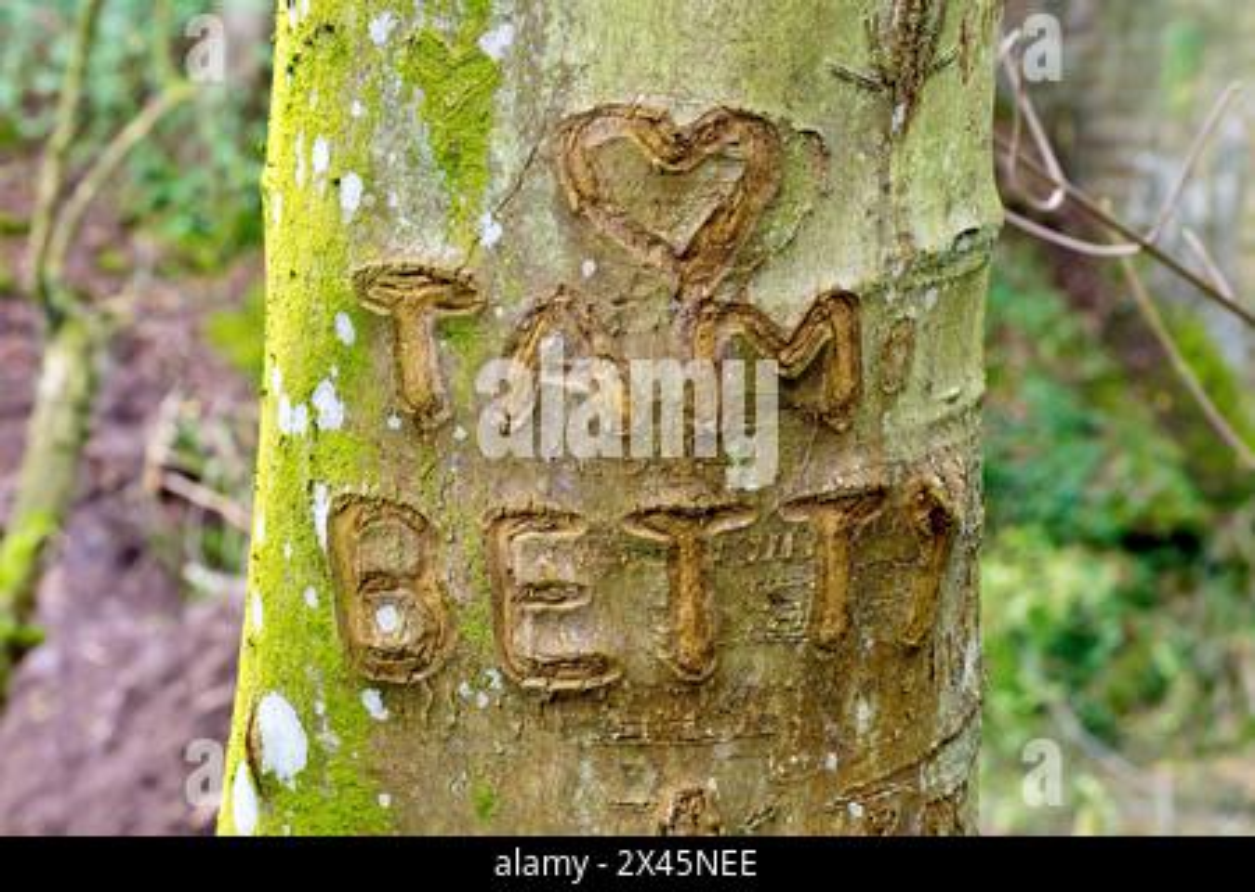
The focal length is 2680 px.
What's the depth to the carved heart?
The carved heart lies at roughly 1068 mm from the camera.

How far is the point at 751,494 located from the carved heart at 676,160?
The distance of the point at 751,494 from the carved heart at 676,160 is about 139 mm.

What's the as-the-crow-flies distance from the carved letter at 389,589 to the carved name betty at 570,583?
The actual distance between the carved letter at 389,589 and the carved name betty at 570,583 is close to 78 mm.

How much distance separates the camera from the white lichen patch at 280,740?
The white lichen patch at 280,740 is at a depth of 1157 mm.

